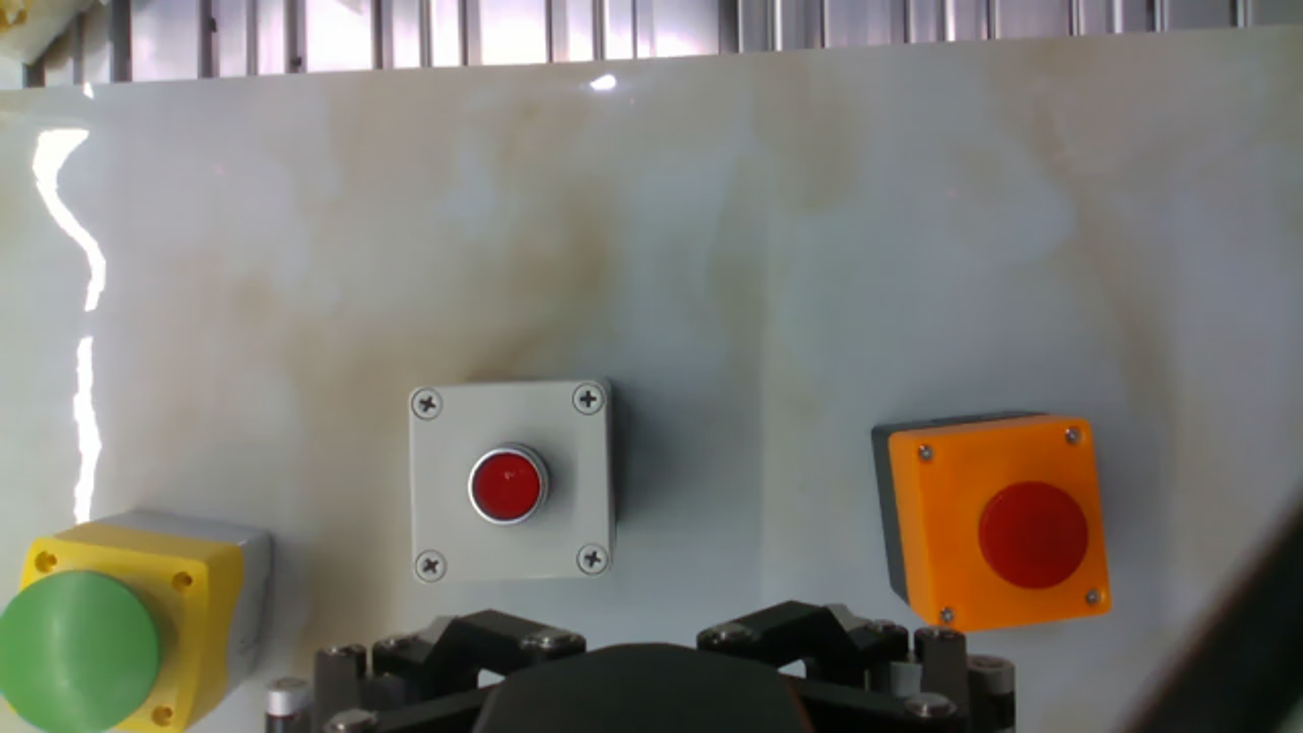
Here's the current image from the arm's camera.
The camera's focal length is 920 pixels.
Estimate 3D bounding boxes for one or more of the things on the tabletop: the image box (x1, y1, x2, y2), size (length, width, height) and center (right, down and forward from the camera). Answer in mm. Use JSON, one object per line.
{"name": "orange box red button", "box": [873, 413, 1112, 631], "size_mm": [79, 75, 84], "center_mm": [138, 60, 384]}

